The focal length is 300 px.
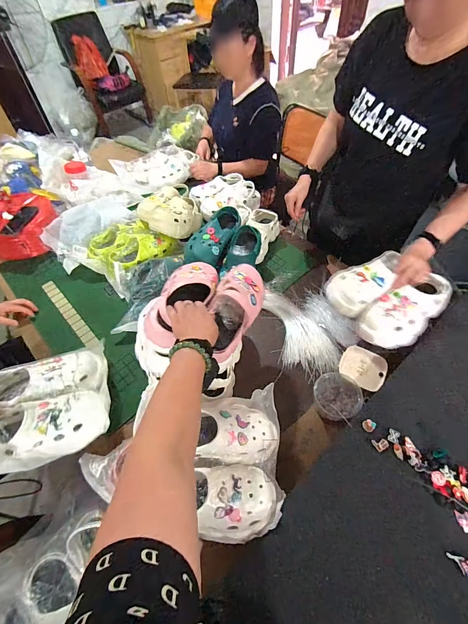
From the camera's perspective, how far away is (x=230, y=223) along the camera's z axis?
3.283 feet

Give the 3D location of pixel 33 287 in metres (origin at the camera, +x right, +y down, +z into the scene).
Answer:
(-0.695, -0.085, 1.044)

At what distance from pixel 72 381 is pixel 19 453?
16.5 centimetres

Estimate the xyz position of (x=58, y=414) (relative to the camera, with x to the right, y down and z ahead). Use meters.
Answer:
(-0.379, 0.220, 0.650)

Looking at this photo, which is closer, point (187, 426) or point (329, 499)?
point (187, 426)

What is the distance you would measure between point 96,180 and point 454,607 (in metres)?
1.691

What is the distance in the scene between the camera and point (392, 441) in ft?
2.049

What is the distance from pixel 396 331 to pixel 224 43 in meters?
1.273

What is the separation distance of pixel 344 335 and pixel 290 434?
329 millimetres

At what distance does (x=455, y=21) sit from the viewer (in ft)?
1.974

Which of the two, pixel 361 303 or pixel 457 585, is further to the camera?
pixel 361 303

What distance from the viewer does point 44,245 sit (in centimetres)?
112.8

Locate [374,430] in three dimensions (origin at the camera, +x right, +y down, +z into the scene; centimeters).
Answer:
(30.0, 25.3, 64.2)

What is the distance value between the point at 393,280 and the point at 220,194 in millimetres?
733

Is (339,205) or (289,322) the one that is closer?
(289,322)

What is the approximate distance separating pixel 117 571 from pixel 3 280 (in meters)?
1.203

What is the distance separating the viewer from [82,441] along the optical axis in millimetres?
647

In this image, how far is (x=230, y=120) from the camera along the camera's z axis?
1369 millimetres

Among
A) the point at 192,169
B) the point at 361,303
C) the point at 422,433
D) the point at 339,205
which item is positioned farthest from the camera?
the point at 192,169

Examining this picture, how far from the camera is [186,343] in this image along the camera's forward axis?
0.492 m

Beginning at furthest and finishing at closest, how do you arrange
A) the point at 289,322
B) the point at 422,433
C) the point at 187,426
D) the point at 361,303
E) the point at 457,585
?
1. the point at 289,322
2. the point at 361,303
3. the point at 422,433
4. the point at 457,585
5. the point at 187,426

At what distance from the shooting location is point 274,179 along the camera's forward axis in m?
1.572

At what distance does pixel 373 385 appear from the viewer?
29.43 inches
